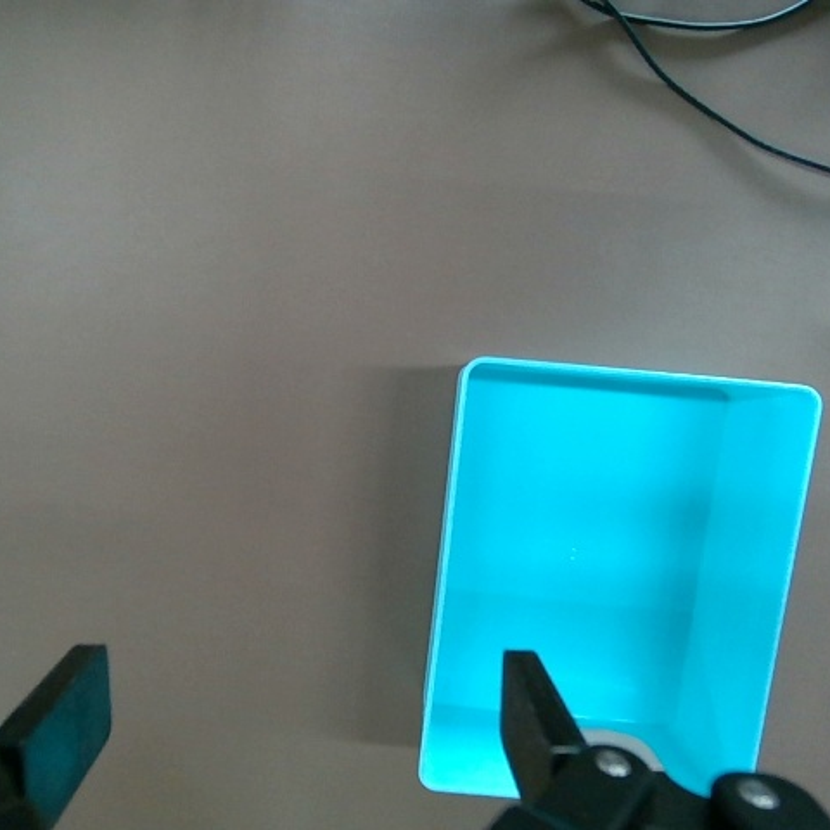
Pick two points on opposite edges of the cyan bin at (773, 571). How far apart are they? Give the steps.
Real size ≈ 25.4 cm
Edge pixels: (438, 569), (786, 607)
Apparent size = √((786 − 438)² + (607 − 569)²) = 350 px
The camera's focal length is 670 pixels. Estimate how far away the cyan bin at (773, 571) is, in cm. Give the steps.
Depth = focal length × real size / apparent size = 670 × 25.4 / 350 = 48.6 cm
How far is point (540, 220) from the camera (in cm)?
52.8
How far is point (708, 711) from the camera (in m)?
0.538
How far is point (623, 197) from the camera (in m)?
0.524
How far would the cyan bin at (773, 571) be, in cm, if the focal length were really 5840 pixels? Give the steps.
Depth = focal length × real size / apparent size = 5840 × 25.4 / 350 = 423.8 cm
